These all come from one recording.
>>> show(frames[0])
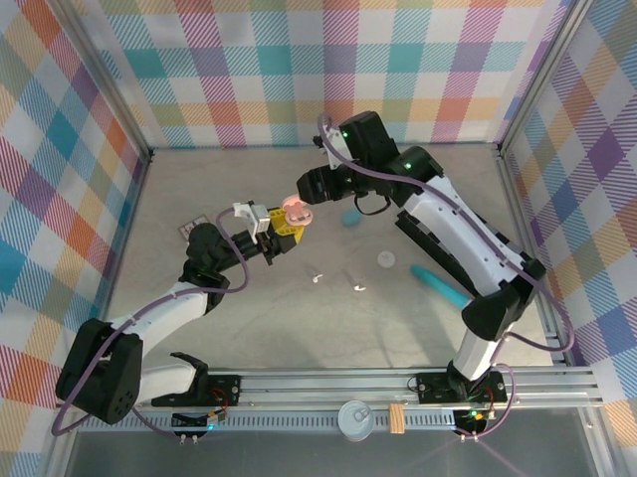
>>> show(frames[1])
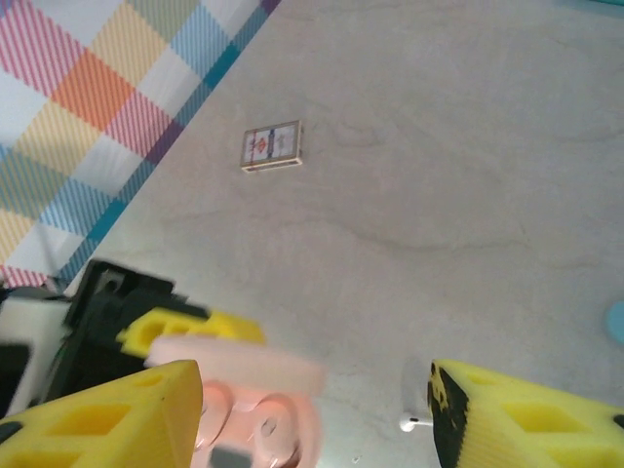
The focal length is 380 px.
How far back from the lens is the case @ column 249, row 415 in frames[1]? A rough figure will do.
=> 13cm
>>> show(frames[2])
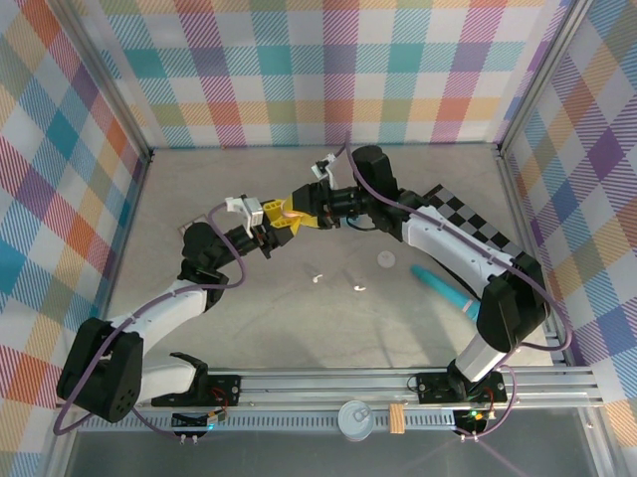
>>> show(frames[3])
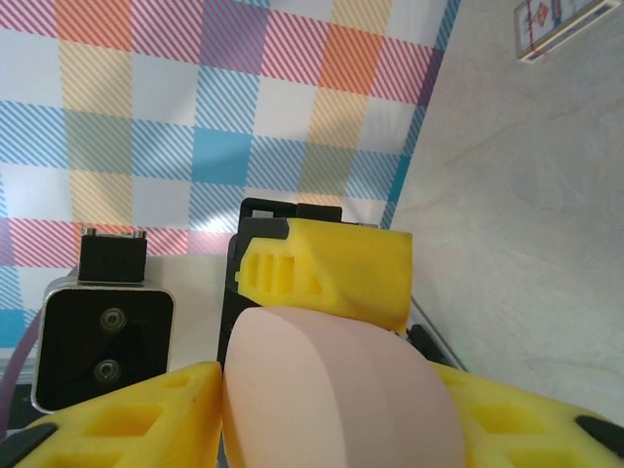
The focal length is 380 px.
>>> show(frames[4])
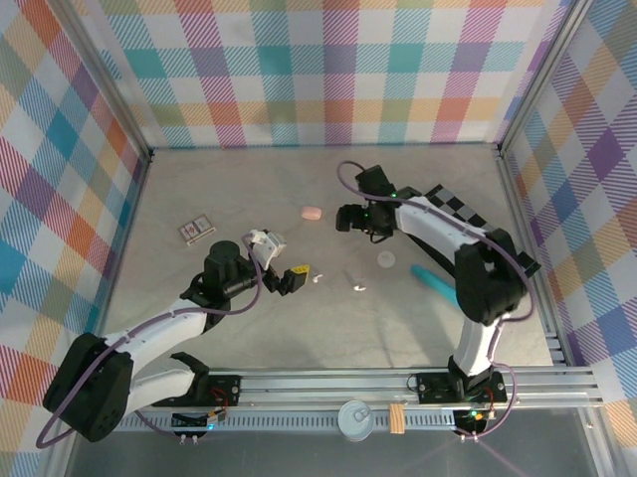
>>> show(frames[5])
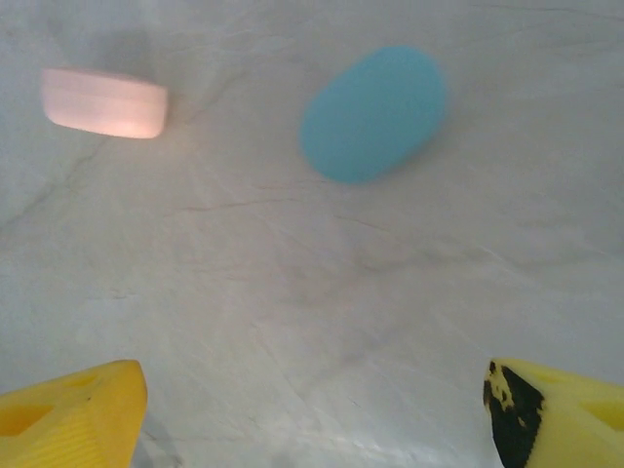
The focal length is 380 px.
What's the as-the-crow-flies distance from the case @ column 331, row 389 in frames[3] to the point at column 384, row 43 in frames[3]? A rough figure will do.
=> 62cm
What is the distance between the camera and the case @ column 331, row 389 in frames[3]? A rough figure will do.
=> 5cm
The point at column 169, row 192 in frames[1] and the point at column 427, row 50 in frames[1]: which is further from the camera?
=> the point at column 169, row 192 in frames[1]
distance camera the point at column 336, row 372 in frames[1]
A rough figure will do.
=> 41cm
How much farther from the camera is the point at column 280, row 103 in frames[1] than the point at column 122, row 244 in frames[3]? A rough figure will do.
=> 43cm
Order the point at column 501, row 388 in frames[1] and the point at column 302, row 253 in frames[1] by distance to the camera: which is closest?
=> the point at column 501, row 388 in frames[1]
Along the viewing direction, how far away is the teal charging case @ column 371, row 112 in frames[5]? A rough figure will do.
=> 14cm
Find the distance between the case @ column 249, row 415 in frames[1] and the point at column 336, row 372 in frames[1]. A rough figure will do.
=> 30cm
